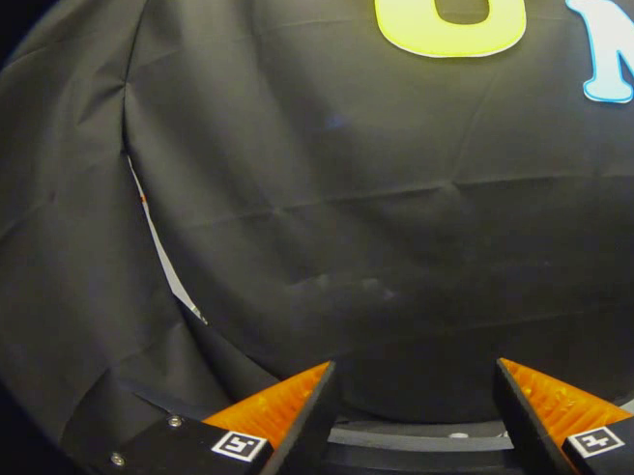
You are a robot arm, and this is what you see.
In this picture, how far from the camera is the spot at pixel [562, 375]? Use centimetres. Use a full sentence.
In this image, the depth of the spot at pixel [562, 375] is roughly 62.5 cm.
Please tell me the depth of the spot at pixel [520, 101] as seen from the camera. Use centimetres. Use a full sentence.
The spot at pixel [520, 101] lies at roughly 42.9 cm from the camera.
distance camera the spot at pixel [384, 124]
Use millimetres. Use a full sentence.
From where the picture was taken, the spot at pixel [384, 124] is about 513 mm away.
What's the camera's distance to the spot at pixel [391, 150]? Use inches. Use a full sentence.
Looking through the camera, the spot at pixel [391, 150] is about 20.8 in away.
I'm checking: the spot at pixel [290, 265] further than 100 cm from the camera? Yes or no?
No
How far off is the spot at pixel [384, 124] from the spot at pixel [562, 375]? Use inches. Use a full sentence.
The spot at pixel [384, 124] lies at a distance from the spot at pixel [562, 375] of about 35.8 in.
